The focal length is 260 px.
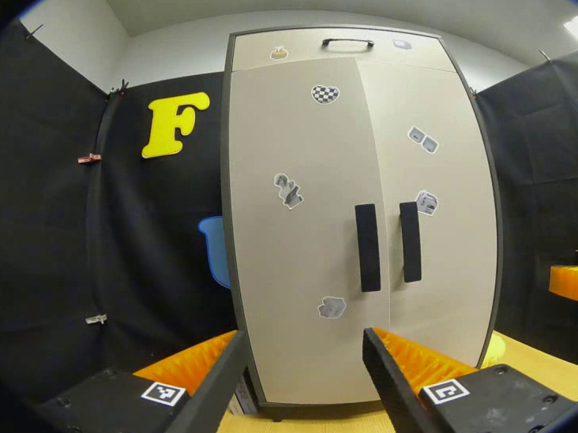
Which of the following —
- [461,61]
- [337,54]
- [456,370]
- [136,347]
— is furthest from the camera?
[461,61]

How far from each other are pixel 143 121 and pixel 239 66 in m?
0.75

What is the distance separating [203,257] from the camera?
3.150 feet

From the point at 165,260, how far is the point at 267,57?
889 millimetres

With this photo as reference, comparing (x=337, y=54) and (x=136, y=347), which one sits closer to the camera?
(x=337, y=54)

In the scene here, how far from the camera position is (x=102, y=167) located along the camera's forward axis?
34.29 inches

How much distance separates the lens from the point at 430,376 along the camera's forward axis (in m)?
0.08

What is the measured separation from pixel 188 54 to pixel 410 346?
4.989ft

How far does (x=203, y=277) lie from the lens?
0.95 metres

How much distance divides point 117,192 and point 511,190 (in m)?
1.93

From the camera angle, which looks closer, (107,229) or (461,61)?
(107,229)

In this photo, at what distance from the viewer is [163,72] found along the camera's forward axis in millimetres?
980

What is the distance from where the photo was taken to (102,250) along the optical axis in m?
0.84

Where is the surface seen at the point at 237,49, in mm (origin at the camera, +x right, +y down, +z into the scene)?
(-129, -443, 461)

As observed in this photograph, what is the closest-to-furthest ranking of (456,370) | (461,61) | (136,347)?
(456,370)
(136,347)
(461,61)

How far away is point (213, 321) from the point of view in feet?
3.10

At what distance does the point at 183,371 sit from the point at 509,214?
1468 millimetres

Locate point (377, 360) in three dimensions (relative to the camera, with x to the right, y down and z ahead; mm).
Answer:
(47, 90, 111)

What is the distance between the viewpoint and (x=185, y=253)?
3.116 feet

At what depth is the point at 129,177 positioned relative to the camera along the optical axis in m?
0.92

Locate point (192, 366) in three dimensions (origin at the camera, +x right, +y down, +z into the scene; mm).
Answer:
(-51, 88, 102)

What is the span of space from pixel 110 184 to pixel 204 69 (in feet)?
2.51
